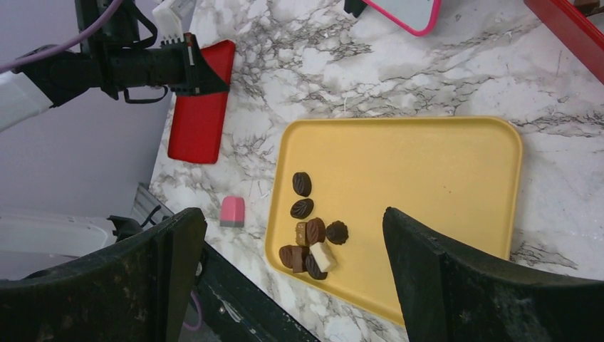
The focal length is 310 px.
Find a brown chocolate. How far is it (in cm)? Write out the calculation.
Pixel: (315, 226)
Edges: (312, 218), (318, 241)
Span in pixels = sqrt((318 - 312)**2 + (241 - 218)**2) = 24 px
Real span ~ 3.0 cm
Distance = focal length * real span / span in pixels = 310 * 3.0 / 24 = 38.8 cm
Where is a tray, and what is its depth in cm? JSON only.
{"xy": [433, 167], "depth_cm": 32.7}
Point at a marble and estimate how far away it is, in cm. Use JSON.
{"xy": [327, 64], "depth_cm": 44.6}
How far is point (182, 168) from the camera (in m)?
0.692
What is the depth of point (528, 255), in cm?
26.7
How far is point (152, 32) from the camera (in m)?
0.468
